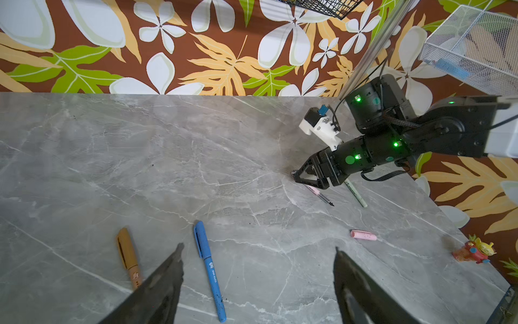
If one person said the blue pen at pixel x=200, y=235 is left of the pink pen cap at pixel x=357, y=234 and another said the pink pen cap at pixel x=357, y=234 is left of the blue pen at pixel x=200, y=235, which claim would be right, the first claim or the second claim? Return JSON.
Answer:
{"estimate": "the first claim"}
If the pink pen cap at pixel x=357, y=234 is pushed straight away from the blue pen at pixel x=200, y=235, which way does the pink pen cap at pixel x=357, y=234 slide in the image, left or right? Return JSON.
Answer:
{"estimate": "right"}
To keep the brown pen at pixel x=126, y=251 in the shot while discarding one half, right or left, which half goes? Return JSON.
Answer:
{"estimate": "right"}
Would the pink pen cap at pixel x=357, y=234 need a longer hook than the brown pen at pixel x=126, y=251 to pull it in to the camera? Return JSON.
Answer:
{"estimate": "yes"}
